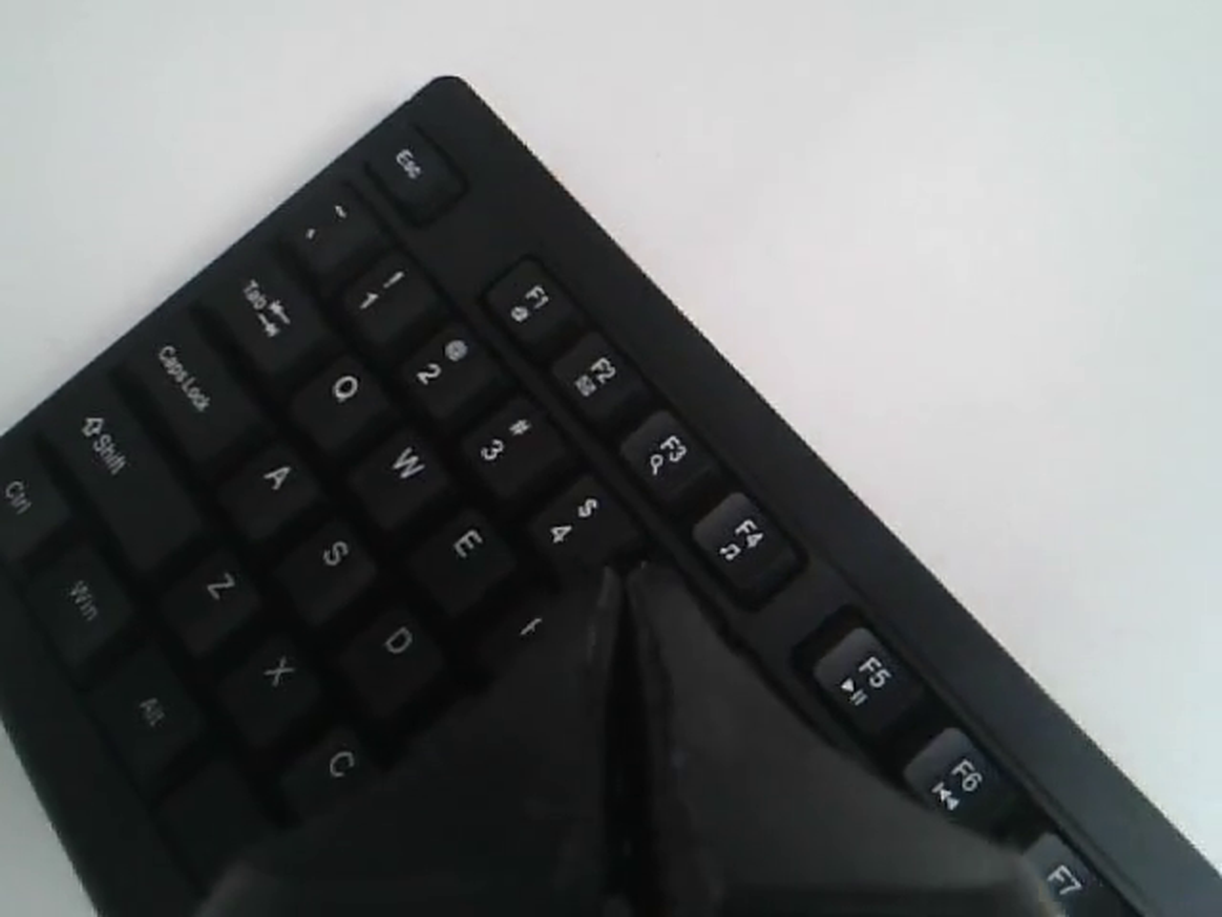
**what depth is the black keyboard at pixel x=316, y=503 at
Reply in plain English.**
Measured from the camera, the black keyboard at pixel x=316, y=503 is 0.164 m away.

